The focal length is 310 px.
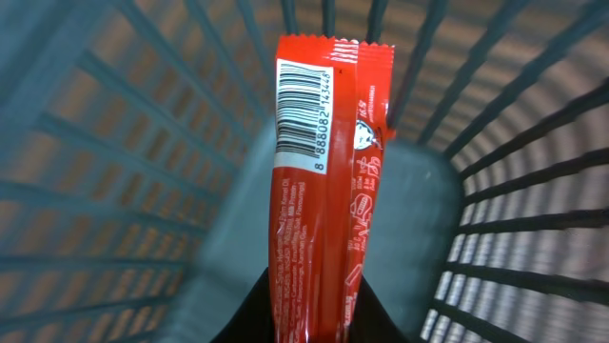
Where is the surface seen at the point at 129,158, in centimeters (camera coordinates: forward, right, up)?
(20.6, -11.8, 1.0)

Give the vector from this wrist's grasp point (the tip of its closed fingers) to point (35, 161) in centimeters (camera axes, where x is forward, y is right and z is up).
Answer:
(5.8, -13.5, 3.9)

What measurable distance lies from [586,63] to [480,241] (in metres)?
0.144

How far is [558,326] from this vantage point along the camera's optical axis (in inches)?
5.80

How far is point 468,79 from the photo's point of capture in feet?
0.701

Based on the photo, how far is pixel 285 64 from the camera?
0.067 metres

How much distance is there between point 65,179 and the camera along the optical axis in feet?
0.562

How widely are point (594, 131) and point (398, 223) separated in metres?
0.185

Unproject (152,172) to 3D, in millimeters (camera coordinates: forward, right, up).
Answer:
(231, -115, 0)

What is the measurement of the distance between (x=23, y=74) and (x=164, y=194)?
0.132 metres

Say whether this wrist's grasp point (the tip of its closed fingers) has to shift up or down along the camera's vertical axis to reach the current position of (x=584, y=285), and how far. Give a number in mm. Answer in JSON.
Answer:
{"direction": "down", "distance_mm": 19}

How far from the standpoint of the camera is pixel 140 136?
20.6cm

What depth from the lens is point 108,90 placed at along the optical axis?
17.3 centimetres

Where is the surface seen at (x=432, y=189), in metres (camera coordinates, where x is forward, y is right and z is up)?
(0.327, 0.134, -0.017)

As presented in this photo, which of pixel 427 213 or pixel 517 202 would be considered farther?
pixel 427 213

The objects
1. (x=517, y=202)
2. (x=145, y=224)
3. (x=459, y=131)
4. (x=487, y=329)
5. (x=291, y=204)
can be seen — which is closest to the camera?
(x=291, y=204)

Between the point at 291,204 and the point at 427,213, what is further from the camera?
the point at 427,213

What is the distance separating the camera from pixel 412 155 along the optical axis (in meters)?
0.335

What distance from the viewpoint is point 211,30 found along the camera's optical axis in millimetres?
221

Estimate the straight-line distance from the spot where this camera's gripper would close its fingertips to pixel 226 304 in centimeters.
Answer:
26.7

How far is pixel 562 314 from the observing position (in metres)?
0.147

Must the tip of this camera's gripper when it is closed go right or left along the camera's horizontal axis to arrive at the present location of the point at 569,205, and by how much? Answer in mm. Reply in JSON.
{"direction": "right", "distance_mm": 148}

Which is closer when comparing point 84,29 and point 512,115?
point 84,29

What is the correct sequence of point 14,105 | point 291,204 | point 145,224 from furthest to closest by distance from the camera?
1. point 145,224
2. point 14,105
3. point 291,204

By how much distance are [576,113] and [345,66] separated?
0.590 feet

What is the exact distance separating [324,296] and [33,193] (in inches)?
6.92

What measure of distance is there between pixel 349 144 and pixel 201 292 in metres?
0.323
